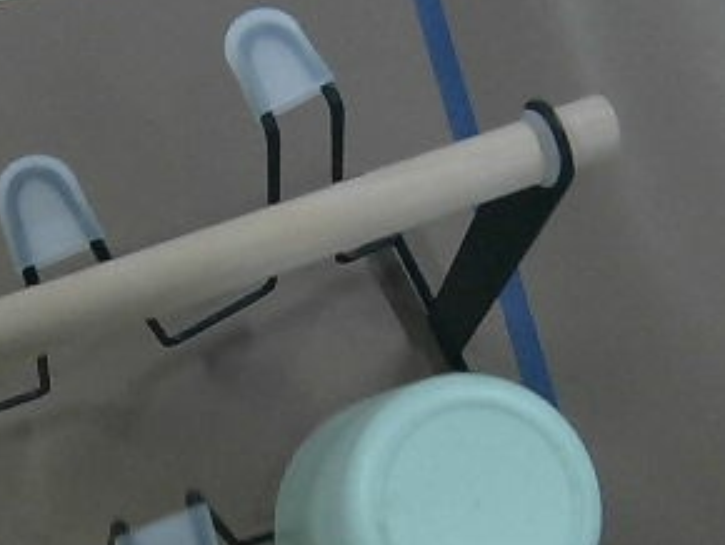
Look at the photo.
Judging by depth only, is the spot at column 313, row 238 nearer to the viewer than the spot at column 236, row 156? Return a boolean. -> true
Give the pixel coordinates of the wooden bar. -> column 53, row 311
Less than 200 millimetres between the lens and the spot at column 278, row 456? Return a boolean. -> false
